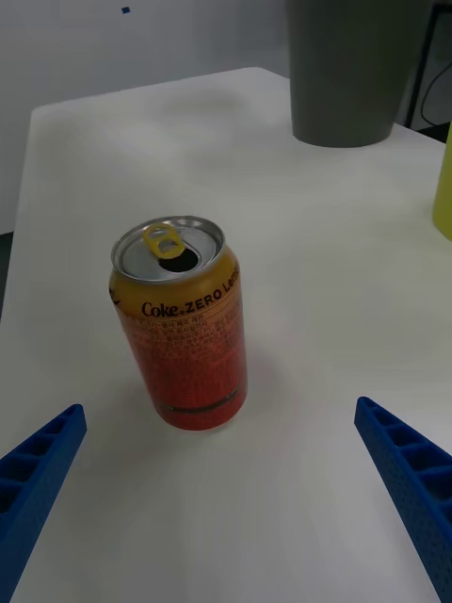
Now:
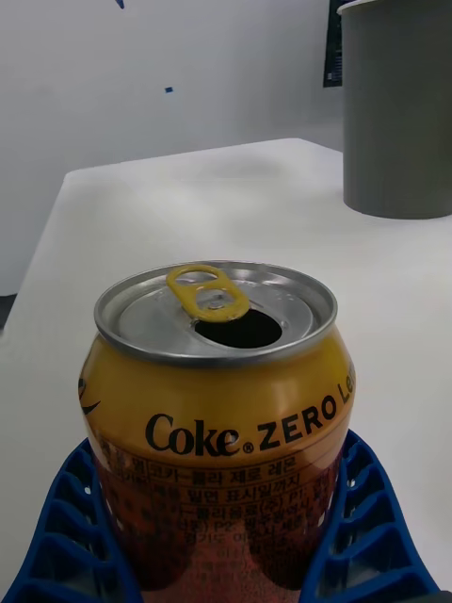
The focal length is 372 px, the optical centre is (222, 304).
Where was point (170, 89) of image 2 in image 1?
[127, 9]
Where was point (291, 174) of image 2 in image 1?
[248, 107]
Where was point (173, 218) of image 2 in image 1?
[140, 153]
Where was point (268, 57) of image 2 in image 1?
out of view
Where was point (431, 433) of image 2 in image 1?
[324, 296]
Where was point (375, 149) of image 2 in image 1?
[312, 84]
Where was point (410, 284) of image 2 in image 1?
[332, 200]
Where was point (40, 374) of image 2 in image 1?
[50, 279]
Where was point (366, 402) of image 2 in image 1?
[285, 281]
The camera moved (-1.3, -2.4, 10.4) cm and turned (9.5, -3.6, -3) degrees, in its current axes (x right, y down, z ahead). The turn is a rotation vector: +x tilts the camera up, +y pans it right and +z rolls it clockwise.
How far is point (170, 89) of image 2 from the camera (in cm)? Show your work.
Match in image 1: (127, 9)
Lens distortion: too large to triangulate
Depth ≈ 143.8 cm
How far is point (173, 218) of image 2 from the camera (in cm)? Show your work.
Match in image 1: (140, 153)
Lens distortion: small
With the camera's turn undone = (140, 153) rotated by (-9.5, 3.6, 3) degrees = (174, 219)
Disparity in x = 174 − 173 = 1 px, too small to triangulate
Depth ≈ 55.5 cm
